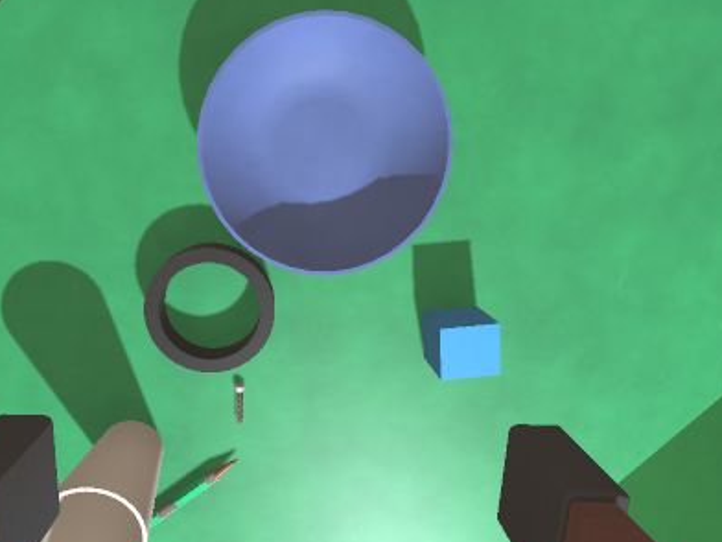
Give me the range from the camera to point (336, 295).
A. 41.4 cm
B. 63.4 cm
A
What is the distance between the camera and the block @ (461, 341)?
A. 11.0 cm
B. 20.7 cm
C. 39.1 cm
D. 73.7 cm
C
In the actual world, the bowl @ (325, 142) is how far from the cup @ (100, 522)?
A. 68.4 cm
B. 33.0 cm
B
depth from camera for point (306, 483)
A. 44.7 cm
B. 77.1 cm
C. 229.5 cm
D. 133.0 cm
A
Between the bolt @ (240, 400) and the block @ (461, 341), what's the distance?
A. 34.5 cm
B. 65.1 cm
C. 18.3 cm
C
